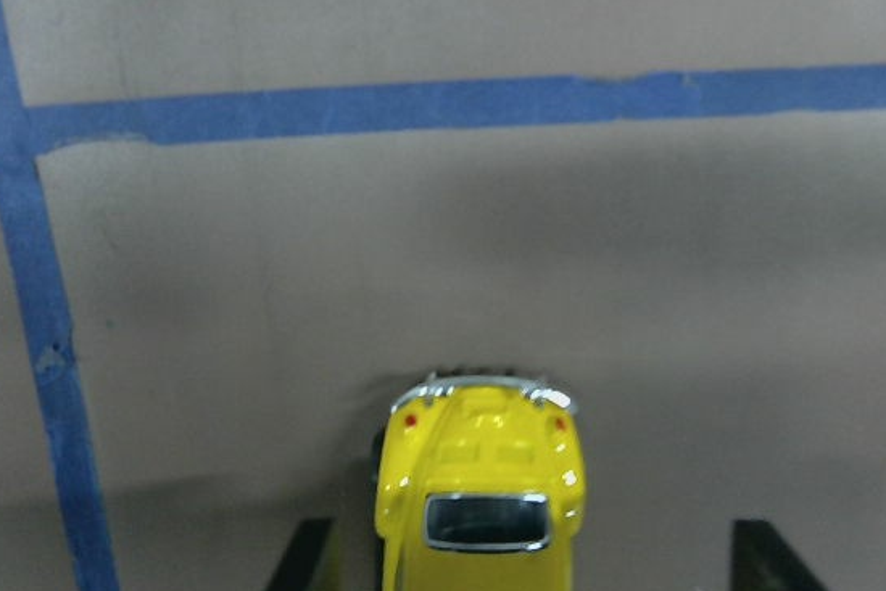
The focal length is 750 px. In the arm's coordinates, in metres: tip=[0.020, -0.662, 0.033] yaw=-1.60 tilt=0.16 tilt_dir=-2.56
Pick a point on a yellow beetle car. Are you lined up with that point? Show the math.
Yellow beetle car: at (479, 501)
Spot straight below the gripper: (528, 542)
Gap right in the image ≈ -0.010 m
Gap up in the image ≈ 0.010 m
Image right, in the arm's axes = (cos(yaw), sin(yaw)) = (cos(-1.60), sin(-1.60)) = (-0.029, -1.000)
Image up, in the arm's axes = (-sin(yaw), cos(yaw)) = (1.000, -0.029)
Move = gap right × image right + gap up × image up = -0.010 × (-0.029, -1.000) + 0.010 × (1.000, -0.029) = (0.010, 0.010) m
New position = tip + move = (0.020, -0.662) + (0.010, 0.010) = (0.030, -0.652) m
Length of the move = √(0.010² + 0.010²) = 0.014 m
Lined up (within 0.02 m)? 0.014 < 0.02, so yes
